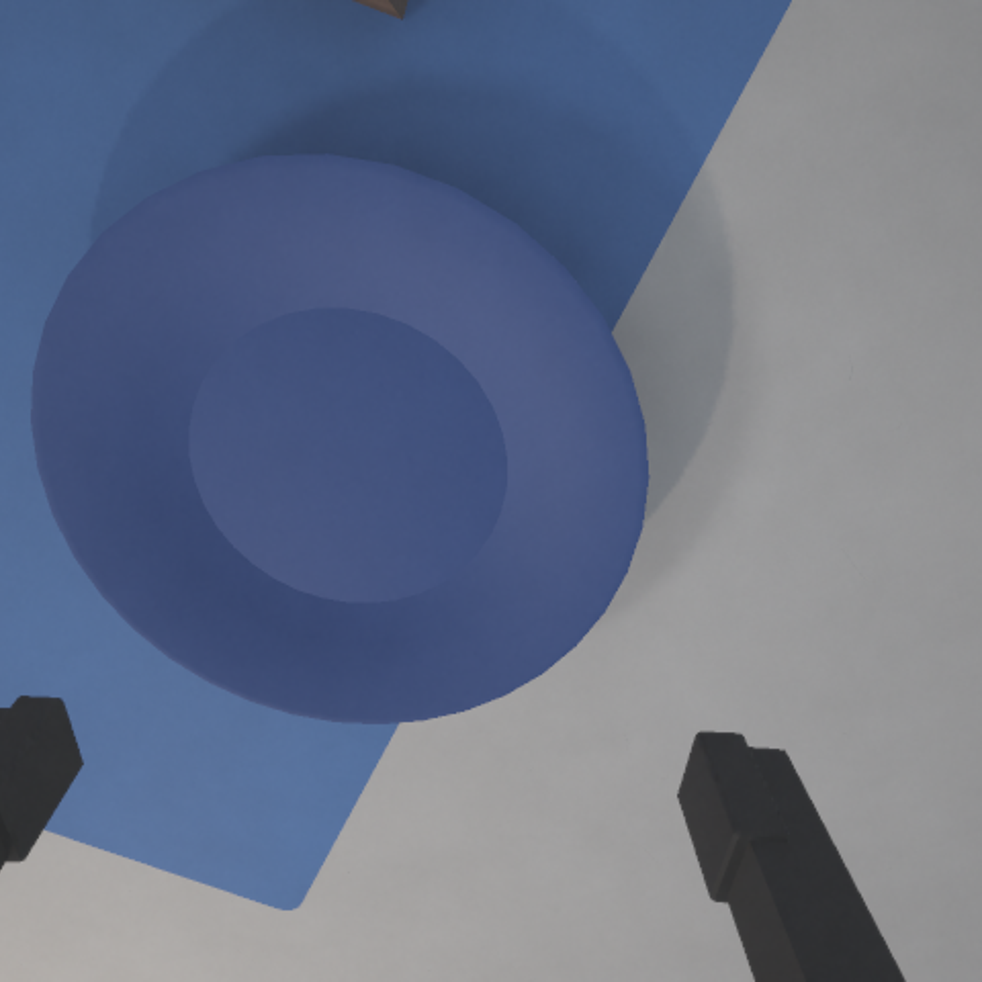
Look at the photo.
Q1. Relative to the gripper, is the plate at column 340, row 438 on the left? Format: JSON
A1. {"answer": true}

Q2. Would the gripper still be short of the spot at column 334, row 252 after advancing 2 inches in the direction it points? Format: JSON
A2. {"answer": true}

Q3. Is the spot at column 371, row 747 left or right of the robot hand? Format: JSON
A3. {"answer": "left"}

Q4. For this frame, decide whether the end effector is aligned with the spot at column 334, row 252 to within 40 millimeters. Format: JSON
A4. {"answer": false}

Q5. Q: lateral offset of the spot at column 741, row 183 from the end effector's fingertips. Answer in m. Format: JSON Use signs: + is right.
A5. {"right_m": 0.087}

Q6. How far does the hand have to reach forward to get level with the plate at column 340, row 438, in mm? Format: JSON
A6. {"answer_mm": 123}

